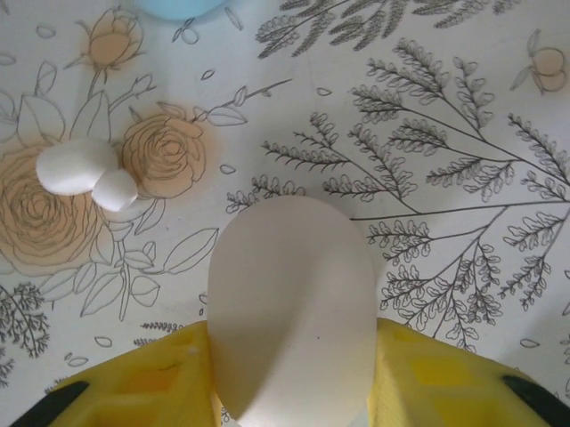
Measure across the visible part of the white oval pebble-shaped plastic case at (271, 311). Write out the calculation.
Real size: about 4.0 cm
Opposite edges: (207, 311), (376, 311)
Size in the image = 376 - 207 = 169 px
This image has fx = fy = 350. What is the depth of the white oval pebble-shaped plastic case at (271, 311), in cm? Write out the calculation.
Distance from the camera = focal length * real size / size in the image = 350 * 4.0 / 169 = 8.3 cm
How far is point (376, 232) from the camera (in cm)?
10.5
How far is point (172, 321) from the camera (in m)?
0.106
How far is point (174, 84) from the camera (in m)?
0.107
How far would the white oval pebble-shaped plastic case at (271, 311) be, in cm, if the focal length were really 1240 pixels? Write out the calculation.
Distance from the camera = focal length * real size / size in the image = 1240 * 4.0 / 169 = 29.3 cm
